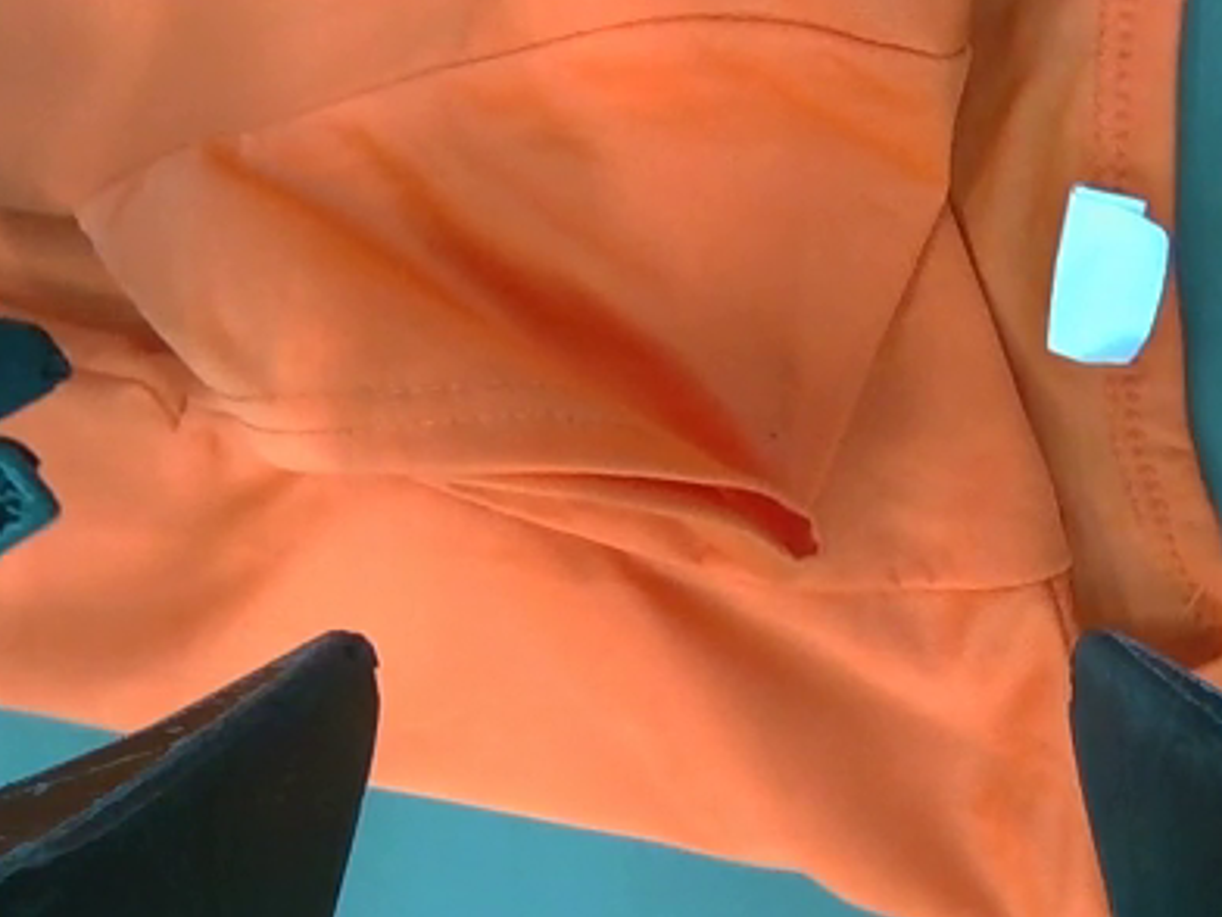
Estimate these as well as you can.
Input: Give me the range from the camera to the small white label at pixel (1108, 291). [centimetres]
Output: 19.6 cm
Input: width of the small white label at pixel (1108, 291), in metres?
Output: 0.018 m
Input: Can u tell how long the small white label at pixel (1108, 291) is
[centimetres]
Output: 2.6 cm
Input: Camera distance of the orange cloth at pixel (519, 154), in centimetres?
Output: 22.1 cm
